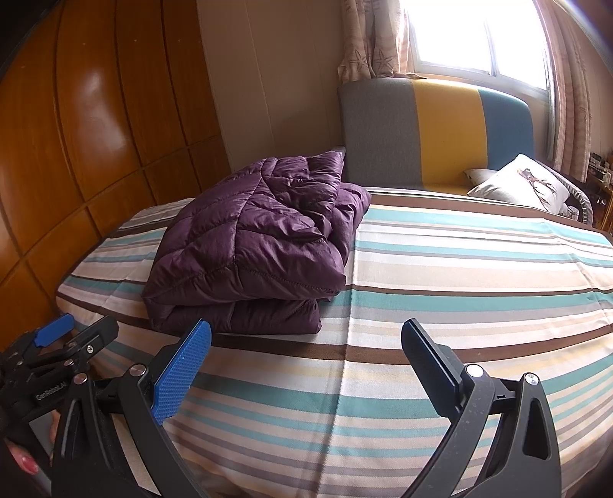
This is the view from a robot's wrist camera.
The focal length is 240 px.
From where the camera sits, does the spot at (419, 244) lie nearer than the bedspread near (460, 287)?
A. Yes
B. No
B
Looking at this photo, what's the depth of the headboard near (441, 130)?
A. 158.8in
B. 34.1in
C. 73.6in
B
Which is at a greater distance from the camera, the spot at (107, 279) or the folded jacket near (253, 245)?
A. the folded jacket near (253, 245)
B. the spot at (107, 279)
B
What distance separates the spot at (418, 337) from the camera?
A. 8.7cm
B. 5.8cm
A
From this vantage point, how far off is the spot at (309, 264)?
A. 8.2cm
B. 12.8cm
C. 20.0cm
C
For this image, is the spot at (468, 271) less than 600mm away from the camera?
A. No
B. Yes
B
